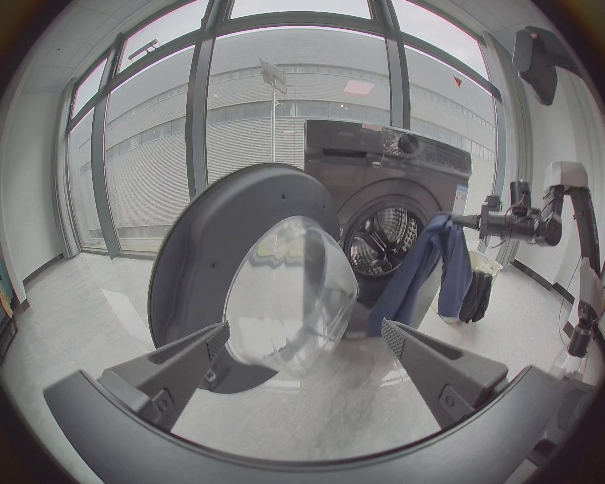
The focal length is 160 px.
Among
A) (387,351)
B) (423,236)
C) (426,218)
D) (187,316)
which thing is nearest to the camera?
(187,316)

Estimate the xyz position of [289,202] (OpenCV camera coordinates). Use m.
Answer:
(-0.019, -0.058, 0.237)

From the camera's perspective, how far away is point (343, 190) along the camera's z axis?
0.436 metres

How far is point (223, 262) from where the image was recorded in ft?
0.553

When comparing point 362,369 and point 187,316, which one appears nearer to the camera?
point 187,316

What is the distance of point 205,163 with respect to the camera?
1.037 meters

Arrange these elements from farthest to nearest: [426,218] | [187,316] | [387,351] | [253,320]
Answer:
[387,351]
[426,218]
[253,320]
[187,316]

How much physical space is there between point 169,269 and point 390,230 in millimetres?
878

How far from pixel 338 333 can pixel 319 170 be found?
40.8 cm

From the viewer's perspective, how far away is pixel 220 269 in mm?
166

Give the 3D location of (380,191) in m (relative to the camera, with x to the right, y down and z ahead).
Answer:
(0.229, -0.146, 0.441)

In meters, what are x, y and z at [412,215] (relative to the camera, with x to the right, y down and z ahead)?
(0.366, -0.088, 0.475)

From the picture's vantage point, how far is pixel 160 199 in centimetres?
108.5

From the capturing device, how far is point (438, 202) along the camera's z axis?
1.417 feet

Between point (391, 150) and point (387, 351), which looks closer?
point (391, 150)

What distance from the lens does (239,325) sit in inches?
7.92

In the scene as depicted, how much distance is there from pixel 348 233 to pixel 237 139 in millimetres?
1096

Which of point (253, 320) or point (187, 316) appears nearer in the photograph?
point (187, 316)

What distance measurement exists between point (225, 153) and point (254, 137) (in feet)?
0.807

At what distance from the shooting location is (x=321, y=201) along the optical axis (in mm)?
315

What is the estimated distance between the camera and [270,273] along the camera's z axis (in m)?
0.227

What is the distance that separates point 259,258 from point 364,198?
36.7 cm

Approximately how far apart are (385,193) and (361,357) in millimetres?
652
